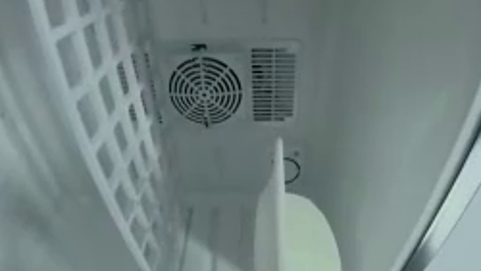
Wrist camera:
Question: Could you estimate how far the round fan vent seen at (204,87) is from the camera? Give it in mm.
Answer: Roughly 299 millimeters.

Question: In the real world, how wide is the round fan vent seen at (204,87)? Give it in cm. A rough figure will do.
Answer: Roughly 8 centimeters.

